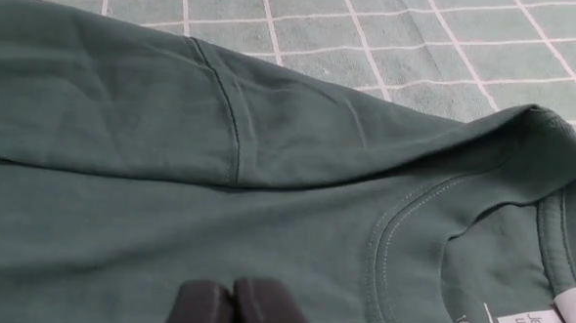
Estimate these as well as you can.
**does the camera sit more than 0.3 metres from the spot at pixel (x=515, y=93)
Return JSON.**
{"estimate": true}

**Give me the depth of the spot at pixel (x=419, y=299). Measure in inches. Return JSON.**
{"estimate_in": 12.8}

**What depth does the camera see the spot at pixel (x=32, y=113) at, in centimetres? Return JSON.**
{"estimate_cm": 41.0}

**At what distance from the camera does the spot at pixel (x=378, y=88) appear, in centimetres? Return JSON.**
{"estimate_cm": 44.2}

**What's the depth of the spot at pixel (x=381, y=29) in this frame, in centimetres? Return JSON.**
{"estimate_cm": 49.2}

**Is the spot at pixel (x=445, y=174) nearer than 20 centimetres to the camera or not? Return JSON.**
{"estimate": false}

